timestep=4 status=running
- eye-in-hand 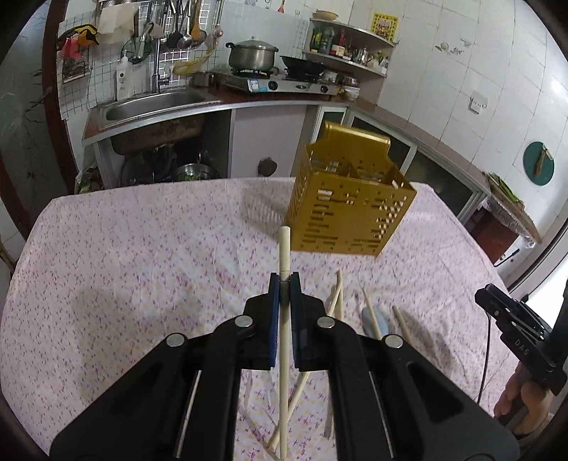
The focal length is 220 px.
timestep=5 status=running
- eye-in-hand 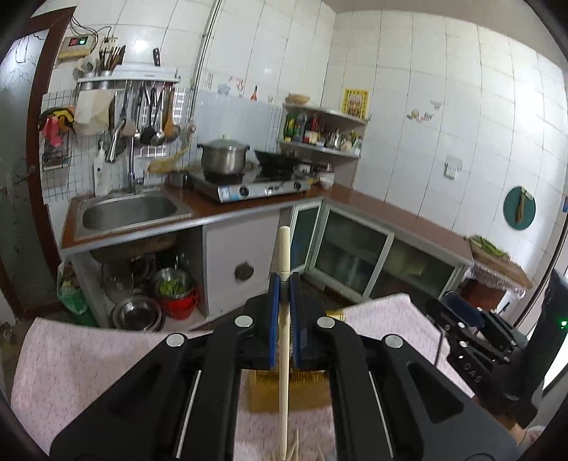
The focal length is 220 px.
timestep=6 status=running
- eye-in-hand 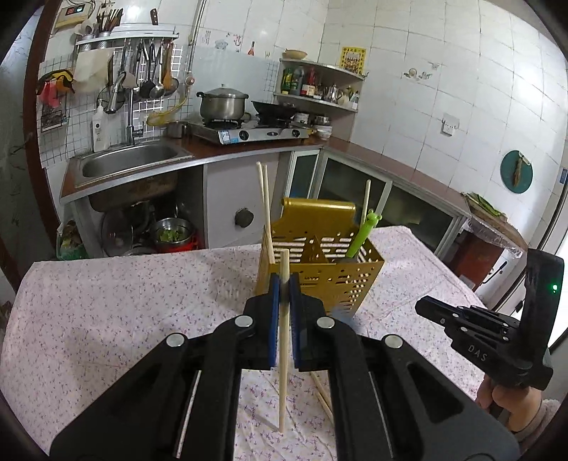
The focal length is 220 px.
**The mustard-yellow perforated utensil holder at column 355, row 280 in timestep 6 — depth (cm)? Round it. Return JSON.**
{"result_cm": 27}

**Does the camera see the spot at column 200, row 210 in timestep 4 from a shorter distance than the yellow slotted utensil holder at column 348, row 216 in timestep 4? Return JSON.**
{"result": false}

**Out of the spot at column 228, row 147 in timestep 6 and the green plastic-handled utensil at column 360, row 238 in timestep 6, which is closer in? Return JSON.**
{"result": "green plastic-handled utensil at column 360, row 238 in timestep 6"}

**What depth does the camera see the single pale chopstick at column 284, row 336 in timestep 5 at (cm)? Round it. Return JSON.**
{"result_cm": 11}

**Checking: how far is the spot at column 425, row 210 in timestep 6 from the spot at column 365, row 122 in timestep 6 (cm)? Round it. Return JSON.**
{"result_cm": 99}

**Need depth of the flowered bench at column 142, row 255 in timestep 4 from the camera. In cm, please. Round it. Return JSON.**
{"result_cm": 25}

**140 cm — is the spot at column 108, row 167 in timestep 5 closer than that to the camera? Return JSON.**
{"result": true}

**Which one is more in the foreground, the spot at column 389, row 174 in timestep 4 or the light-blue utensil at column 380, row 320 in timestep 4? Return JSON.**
{"result": "light-blue utensil at column 380, row 320 in timestep 4"}

